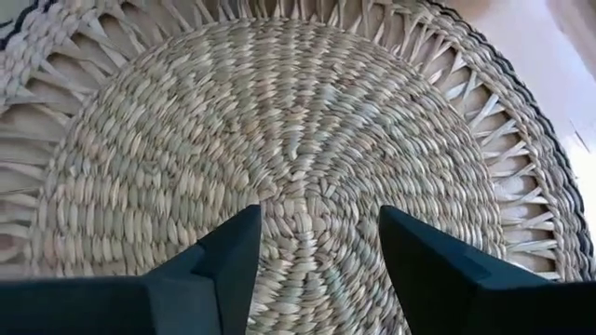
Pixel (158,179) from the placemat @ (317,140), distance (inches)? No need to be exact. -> About 3 inches, straight-line.
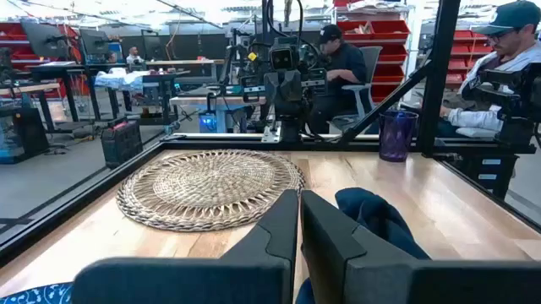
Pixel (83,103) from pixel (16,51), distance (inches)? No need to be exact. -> About 43 inches, straight-line.
